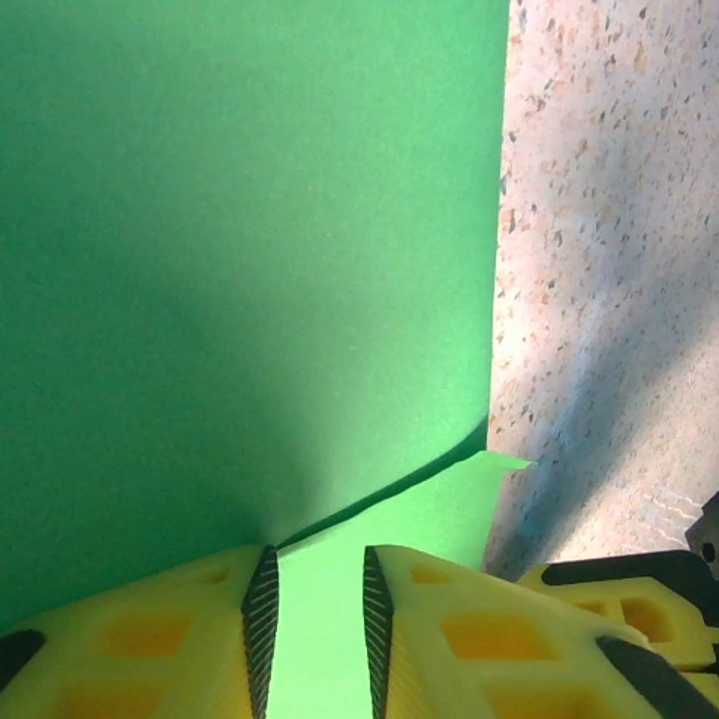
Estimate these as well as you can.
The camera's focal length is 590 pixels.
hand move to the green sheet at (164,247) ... left: 1.7 cm / up: 5.4 cm / back: 0.5 cm
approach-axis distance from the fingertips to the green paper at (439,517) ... 3.3 cm
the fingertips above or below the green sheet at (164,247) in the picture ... below
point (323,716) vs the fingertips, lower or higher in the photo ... lower
